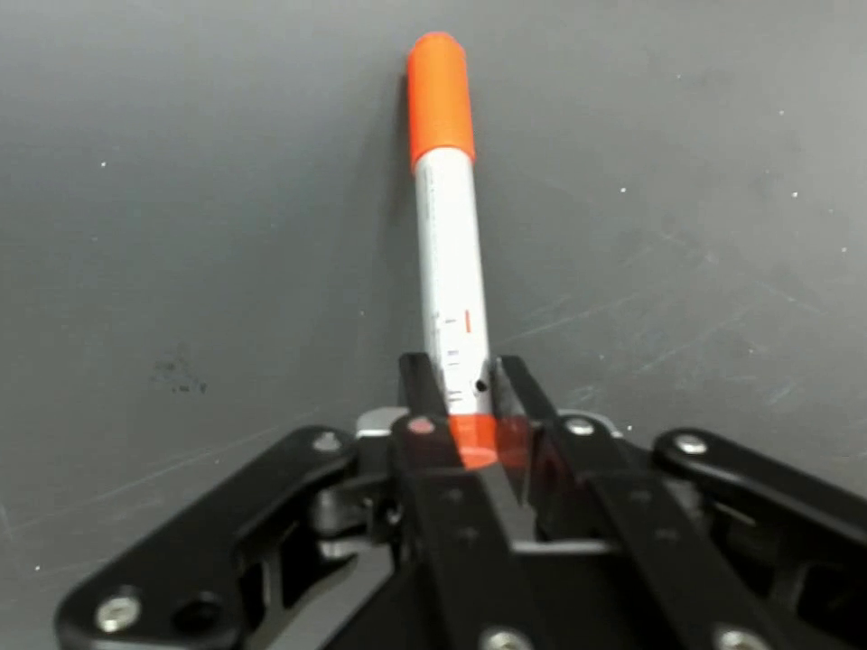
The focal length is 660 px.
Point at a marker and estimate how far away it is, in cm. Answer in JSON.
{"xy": [437, 66], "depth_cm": 20.8}
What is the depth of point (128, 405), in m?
0.24
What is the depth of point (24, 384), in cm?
23.2
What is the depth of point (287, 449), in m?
0.12
